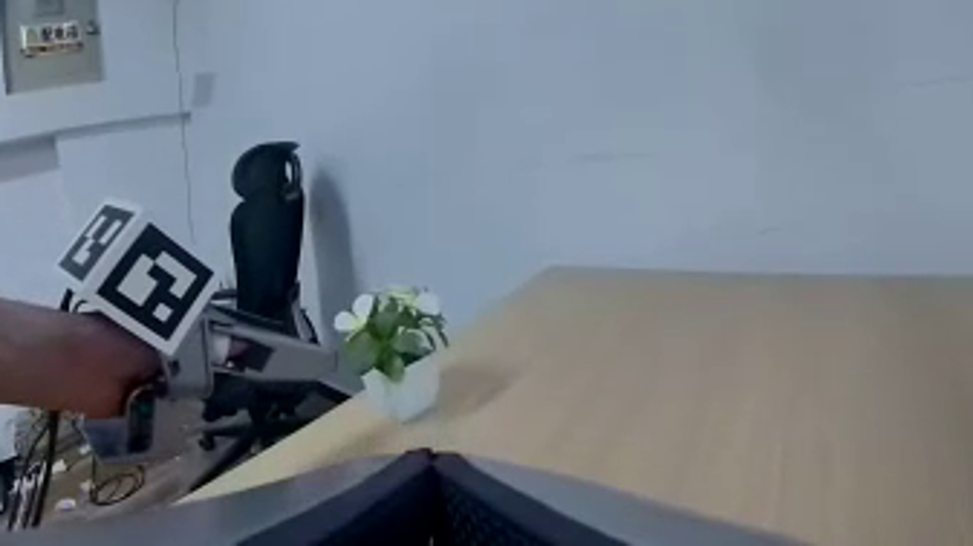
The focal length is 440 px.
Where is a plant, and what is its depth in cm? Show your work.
Location: (391, 327)
Edge pixels: (381, 292), (403, 370)
Size in the image = √((403 - 381)² + (370 - 292)²) = 81 px
True size ≈ 8.3 cm
Depth = focal length × true size / size in the image = 440 × 8.3 / 81 = 45.1 cm
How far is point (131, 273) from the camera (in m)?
0.217
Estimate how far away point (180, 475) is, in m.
1.440
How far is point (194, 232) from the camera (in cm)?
196.3
